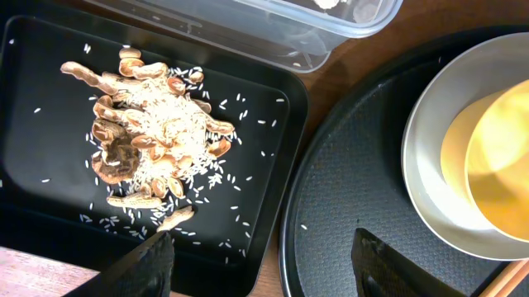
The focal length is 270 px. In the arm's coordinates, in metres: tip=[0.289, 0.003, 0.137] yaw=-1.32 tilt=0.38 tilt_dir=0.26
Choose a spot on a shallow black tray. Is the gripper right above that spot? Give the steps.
Shallow black tray: pixel (273, 157)
Where the gripper would land: (264, 174)
Gap right in the picture ~ 0.007 m
Gap up in the picture ~ 0.016 m
Picture right, in the arm's axes = (cos(yaw), sin(yaw)) = (cos(-1.32), sin(-1.32)) = (0.248, -0.969)
Picture up, in the arm's axes = (-sin(yaw), cos(yaw)) = (0.969, 0.248)
Move = gap right * picture right + gap up * picture up = 0.007 * (0.248, -0.969) + 0.016 * (0.969, 0.248) = (0.017, -0.003) m
New position = tip + move = (0.289, 0.003) + (0.017, -0.003) = (0.306, 0.000) m
Distance to move = sqrt(0.017**2 + (-0.003)**2) = 0.017 m
Lined up (within 0.02 m)? 0.017 < 0.02, so yes
